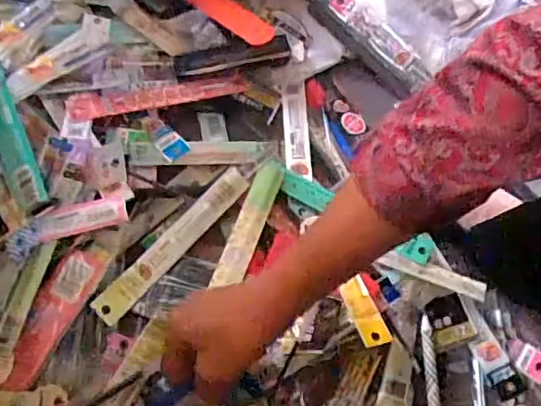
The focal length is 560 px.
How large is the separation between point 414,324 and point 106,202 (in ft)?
0.940

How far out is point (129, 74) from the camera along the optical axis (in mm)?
536

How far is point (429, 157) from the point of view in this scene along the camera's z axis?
0.299 meters

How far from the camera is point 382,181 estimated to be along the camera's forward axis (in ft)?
1.039

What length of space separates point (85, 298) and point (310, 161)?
0.247 m

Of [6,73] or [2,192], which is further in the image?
[6,73]

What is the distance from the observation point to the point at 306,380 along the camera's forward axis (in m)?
0.471

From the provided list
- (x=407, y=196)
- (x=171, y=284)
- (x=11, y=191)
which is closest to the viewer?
(x=407, y=196)

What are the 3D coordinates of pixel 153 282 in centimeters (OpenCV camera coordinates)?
(-10.4, 7.0, 49.7)

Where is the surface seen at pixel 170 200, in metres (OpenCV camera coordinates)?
(-0.091, -0.002, 0.515)

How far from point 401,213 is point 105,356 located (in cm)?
28.9

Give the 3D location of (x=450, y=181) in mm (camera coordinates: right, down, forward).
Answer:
(97, -12, 302)

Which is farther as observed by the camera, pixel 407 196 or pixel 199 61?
pixel 199 61

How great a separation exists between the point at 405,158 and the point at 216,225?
0.256 metres

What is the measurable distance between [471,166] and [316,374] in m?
0.249

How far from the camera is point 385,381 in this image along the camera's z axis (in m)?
0.475

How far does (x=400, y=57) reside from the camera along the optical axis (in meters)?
0.595

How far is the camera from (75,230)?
45.8cm

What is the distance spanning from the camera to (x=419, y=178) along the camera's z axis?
0.997ft

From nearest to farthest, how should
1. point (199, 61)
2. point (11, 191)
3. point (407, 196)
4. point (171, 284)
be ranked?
point (407, 196), point (11, 191), point (171, 284), point (199, 61)

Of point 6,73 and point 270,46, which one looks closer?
point 6,73

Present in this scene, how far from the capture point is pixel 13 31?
52.4 cm

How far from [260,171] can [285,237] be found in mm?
68
